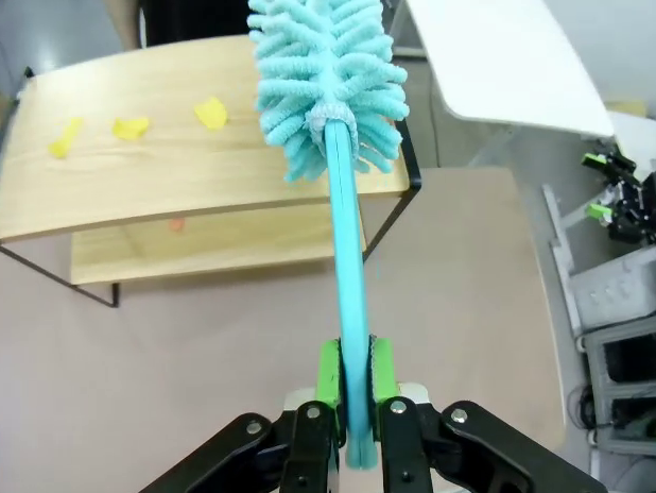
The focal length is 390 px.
[request] What's the camera depth reading for the spot at (572, 335)? Round it. Answer in a sentence.
[reply] It's 167 cm away.
[request] depth of the spot at (54, 118)
Round it. Tell me briefly.
[reply] Approximately 31 cm.
[request] How far does the camera sit from the spot at (587, 277)? Round it. Tell me briefly.
[reply] Around 162 cm.
[request] Please compute the straight-line distance between the spot at (54, 118) and the spot at (572, 335). Round it. Tell me briefly.
[reply] About 214 cm, straight-line.
